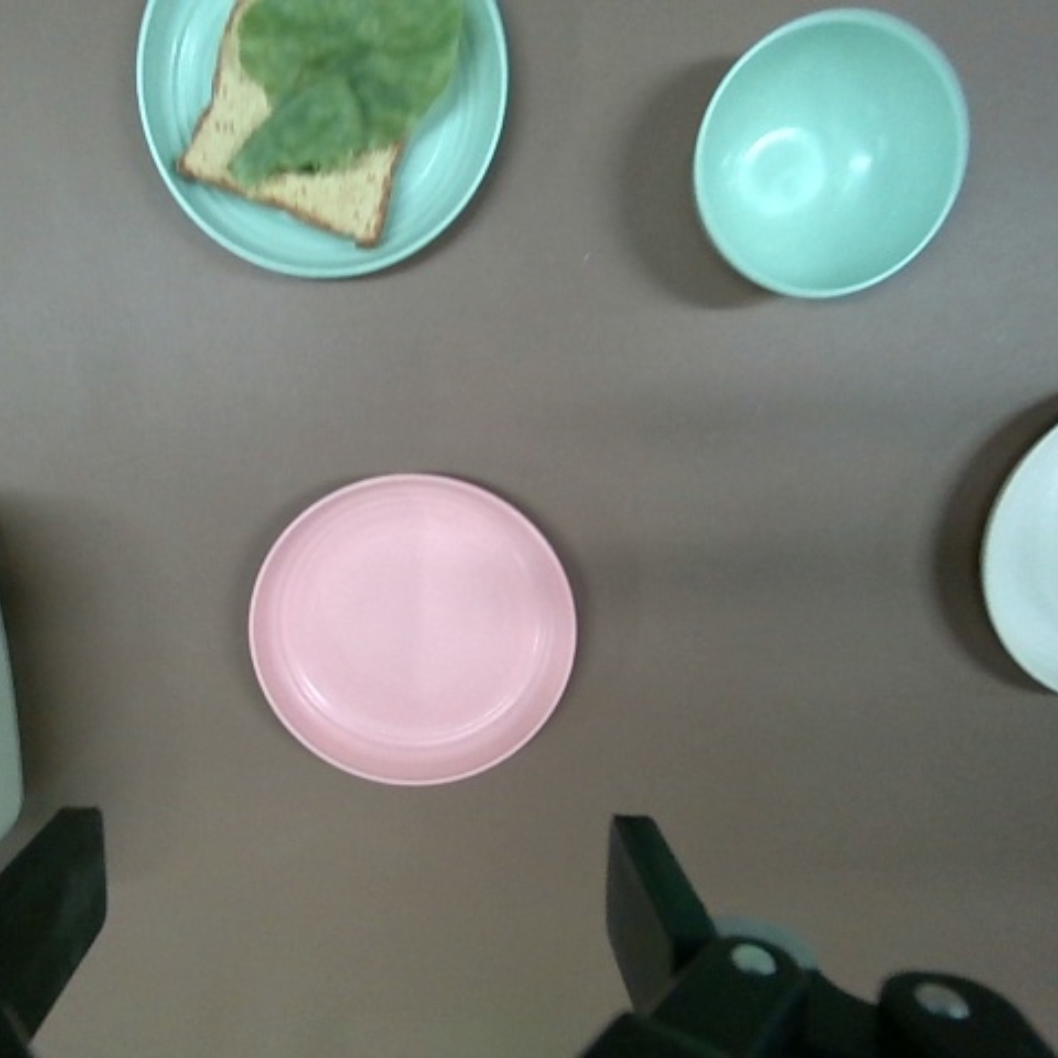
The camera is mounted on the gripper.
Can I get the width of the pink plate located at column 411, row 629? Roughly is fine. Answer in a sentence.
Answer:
The estimated width of the pink plate located at column 411, row 629 is 8 in.
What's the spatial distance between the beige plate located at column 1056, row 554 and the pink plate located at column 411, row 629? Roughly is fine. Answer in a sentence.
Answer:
The vector from the beige plate located at column 1056, row 554 to the pink plate located at column 411, row 629 has a length of 15 in.
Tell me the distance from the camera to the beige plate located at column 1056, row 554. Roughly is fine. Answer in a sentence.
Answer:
Looking through the camera, the beige plate located at column 1056, row 554 is about 20 in away.
